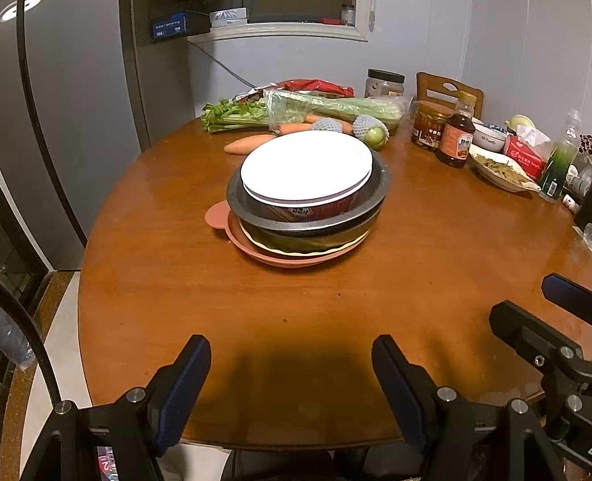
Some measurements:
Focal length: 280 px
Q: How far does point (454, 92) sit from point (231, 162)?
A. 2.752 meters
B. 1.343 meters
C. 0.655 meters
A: B
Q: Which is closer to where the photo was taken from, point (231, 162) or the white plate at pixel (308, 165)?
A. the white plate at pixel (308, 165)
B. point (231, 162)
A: A
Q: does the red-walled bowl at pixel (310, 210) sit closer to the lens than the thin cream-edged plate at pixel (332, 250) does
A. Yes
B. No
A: A
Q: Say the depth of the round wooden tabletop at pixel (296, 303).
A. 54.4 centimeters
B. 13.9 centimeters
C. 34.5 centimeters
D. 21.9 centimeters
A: D
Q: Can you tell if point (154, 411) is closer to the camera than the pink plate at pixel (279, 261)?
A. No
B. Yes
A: B
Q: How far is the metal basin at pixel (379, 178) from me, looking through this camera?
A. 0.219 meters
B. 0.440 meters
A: A
